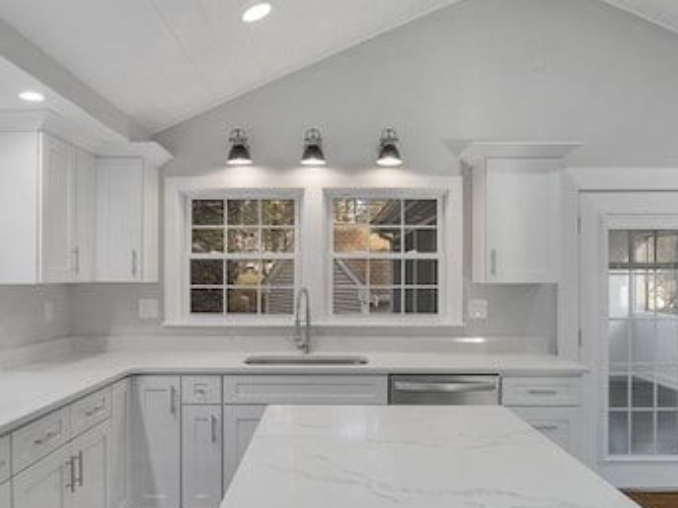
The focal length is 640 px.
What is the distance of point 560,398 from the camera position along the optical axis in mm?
3600

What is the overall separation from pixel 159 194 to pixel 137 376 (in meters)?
1.29

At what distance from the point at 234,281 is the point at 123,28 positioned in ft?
6.45

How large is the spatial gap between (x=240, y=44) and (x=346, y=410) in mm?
2153

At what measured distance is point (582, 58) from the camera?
431 cm

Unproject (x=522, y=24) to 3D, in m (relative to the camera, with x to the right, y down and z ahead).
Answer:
(1.20, -1.50, 4.32)

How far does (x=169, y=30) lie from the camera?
292 cm

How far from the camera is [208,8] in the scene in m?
2.88

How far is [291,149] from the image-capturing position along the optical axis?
4.21 m

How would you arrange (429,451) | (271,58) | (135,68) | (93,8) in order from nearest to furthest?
(429,451)
(93,8)
(135,68)
(271,58)

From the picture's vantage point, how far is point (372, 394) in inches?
139

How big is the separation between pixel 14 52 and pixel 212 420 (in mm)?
2064

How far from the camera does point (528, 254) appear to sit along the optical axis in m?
3.93

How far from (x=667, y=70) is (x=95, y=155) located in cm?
369

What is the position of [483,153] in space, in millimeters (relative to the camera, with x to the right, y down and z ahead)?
(864, -603, 3915)

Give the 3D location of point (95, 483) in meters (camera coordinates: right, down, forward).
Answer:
(-1.15, 1.08, 2.95)

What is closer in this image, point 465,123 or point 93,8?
point 93,8

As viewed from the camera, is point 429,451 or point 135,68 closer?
point 429,451

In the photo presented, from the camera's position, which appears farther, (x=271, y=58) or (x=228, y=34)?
(x=271, y=58)

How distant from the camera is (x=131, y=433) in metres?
3.44

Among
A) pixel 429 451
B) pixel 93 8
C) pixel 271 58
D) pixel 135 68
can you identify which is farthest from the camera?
pixel 271 58

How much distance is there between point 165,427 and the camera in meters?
3.48

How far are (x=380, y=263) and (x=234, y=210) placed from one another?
105 centimetres
